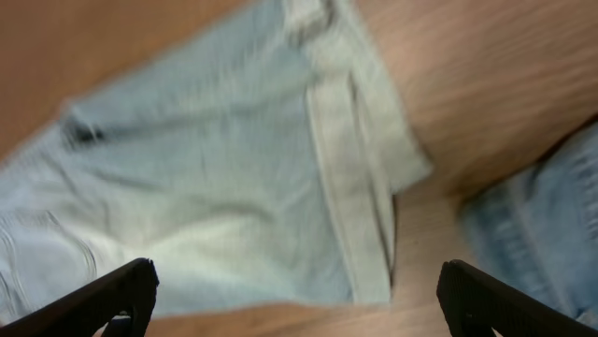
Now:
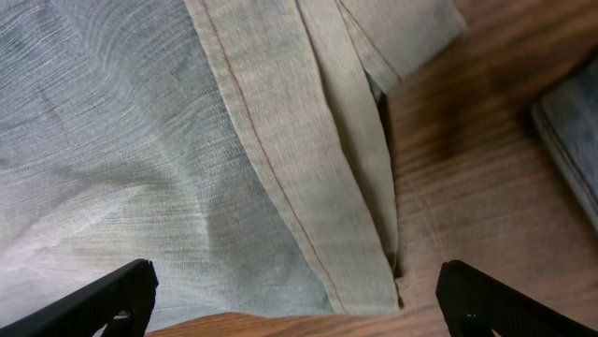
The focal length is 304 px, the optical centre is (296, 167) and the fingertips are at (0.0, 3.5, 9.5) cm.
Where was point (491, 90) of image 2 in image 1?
[443, 195]
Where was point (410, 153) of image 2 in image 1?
[402, 223]
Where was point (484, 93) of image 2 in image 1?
[439, 196]
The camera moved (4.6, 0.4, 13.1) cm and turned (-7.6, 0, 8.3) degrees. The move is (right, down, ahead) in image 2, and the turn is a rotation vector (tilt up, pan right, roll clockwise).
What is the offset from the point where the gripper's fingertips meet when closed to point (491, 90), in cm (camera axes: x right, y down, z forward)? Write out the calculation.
In image 1: (443, 195)
Lens distortion: small
Without the rotation = (443, 195) rotated by (7.6, 0, -8.3) degrees = (443, 133)
Shift in x = 443 - 491 = -48 px
Pixels from centre = 443 - 296 = 147 px
Depth = (focal length · move right - pixels from centre · move ahead) / shift = (304 · 4.6 - 147 · 13.1) / (-48) = (1398.4 - 1925.7) / (-48) = -527.3 / (-48) = 11.0 cm
Right of the camera = (x - centre x) · depth / focal length = (491 - 296) · 11.0 / 304 = 7.1 cm
Down from the camera = (y - centre y) · depth / focal length = (90 - 167) · 11.0 / 304 = -2.8 cm
Offset = (right, down, depth) - fingertips = (7.1, -2.8, 11.0) - (0.0, 3.5, 9.5) = (7.1, -6.3, 1.5) cm
If I closed now, would that point be between the fingertips? no
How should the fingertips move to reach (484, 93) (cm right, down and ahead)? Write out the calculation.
In image 1: (439, 196)
Lens distortion: small
Without the rotation = (439, 196) rotated by (7.6, 0, -8.3) degrees = (439, 135)
Shift in x = 439 - 484 = -45 px
Pixels from centre = 439 - 296 = 143 px
Depth = (focal length · move right - pixels from centre · move ahead) / shift = (304 · 4.6 - 143 · 13.1) / (-45) = (1398.4 - 1873.3) / (-45) = -474.9 / (-45) = 10.6 cm
Right of the camera = (x - centre x) · depth / focal length = (484 - 296) · 10.6 / 304 = 6.6 cm
Down from the camera = (y - centre y) · depth / focal length = (93 - 167) · 10.6 / 304 = -2.6 cm
Offset = (right, down, depth) - fingertips = (6.6, -2.6, 10.6) - (0.0, 3.5, 9.5) = (6.6, -6.1, 1.1) cm
If I closed now, would that point be between the fingertips? no
